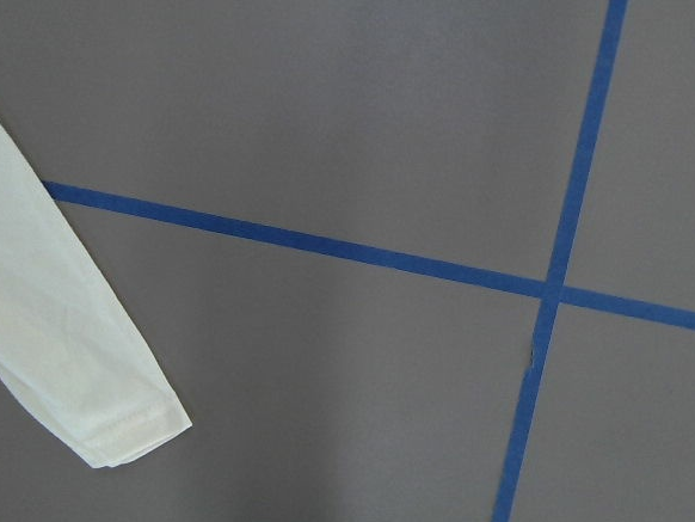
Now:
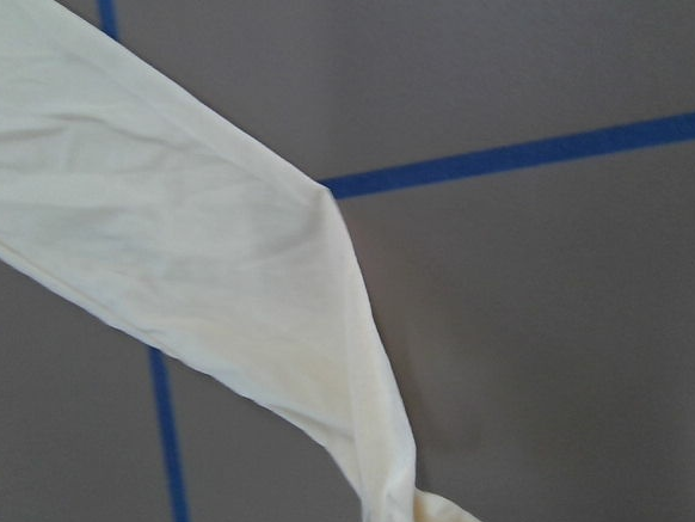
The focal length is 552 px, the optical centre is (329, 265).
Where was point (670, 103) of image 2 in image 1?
[285, 219]
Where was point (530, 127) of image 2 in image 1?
[204, 202]
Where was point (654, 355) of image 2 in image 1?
[230, 368]
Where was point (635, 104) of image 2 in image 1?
[266, 212]
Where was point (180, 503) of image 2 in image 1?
out of view
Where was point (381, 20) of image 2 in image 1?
[134, 92]
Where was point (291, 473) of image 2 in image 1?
out of view
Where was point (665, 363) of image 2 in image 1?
[234, 375]
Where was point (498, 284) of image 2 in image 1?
[154, 295]
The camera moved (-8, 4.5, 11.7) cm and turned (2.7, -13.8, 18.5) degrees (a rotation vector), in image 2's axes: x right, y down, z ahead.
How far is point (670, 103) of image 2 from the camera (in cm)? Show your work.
Match in image 1: (285, 219)
Lens distortion: small
Without the rotation = (285, 219) rotated by (-2.7, 13.8, -18.5) degrees = (408, 239)
Disparity in x = 408 - 670 = -262 px
Pixels from centre = 408 - 329 = 79 px
Depth = (focal length * move right - pixels from centre * move ahead) / disparity = (552 * (-8) - 79 * 11.7) / (-262) = (-4416 - 924.3) / (-262) = -5340.3 / (-262) = 20.4 cm
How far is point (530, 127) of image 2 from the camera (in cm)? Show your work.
Match in image 1: (204, 202)
Lens distortion: small
Without the rotation = (204, 202) rotated by (-2.7, 13.8, -18.5) degrees = (328, 250)
Disparity in x = 328 - 530 = -202 px
Pixels from centre = 328 - 329 = -1 px
Depth = (focal length * move right - pixels from centre * move ahead) / disparity = (552 * (-8) - (-1) * 11.7) / (-202) = (-4416 - (-11.7)) / (-202) = -4404.3 / (-202) = 21.8 cm
